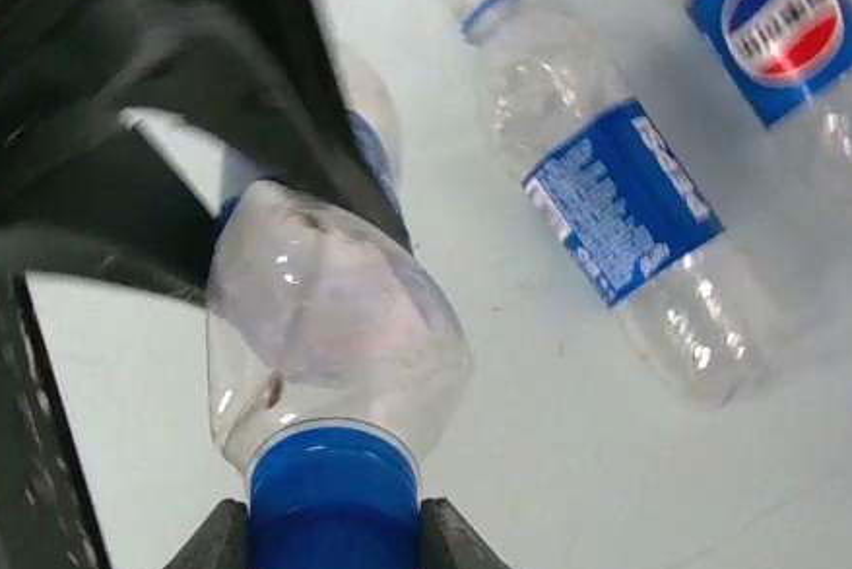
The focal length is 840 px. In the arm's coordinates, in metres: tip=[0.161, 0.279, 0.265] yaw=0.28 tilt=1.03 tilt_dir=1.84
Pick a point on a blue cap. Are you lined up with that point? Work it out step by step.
Blue cap: at (330, 484)
Spot straight below the gripper: (336, 513)
Offset right in the picture ≈ -0.001 m
Offset up in the picture ≈ 0.004 m
Picture right, in the arm's axes = (cos(yaw), sin(yaw)) = (cos(0.28), sin(0.28)) = (0.961, 0.276)
Picture up, in the arm's axes = (-sin(yaw), cos(yaw)) = (-0.276, 0.961)
Move = offset right · picture right + offset up · picture up = -0.001 · (0.961, 0.276) + 0.004 · (-0.276, 0.961) = (-0.002, 0.004) m
Target = tip + move = (0.161, 0.279) + (-0.002, 0.004) = (0.159, 0.283) m
Distance to move = √((-0.002)² + 0.004²) = 0.004 m
Lined up (within 0.02 m)? 0.004 < 0.02, so yes
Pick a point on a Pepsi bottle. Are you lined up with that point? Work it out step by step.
Pepsi bottle: at (839, 105)
Spot straight below the gripper: (336, 513)
Offset right in the picture ≈ 0.240 m
Offset up in the picture ≈ 0.193 m
Picture right, in the arm's axes = (cos(yaw), sin(yaw)) = (cos(0.28), sin(0.28)) = (0.961, 0.276)
Picture up, in the arm's axes = (-sin(yaw), cos(yaw)) = (-0.276, 0.961)
Move = offset right · picture right + offset up · picture up = 0.240 · (0.961, 0.276) + 0.193 · (-0.276, 0.961) = (0.177, 0.252) m
Target = tip + move = (0.161, 0.279) + (0.177, 0.252) = (0.338, 0.531) m
Distance to move = √(0.177² + 0.252²) = 0.308 m
Lined up (within 0.02 m)? 0.308 ≥ 0.02, so no
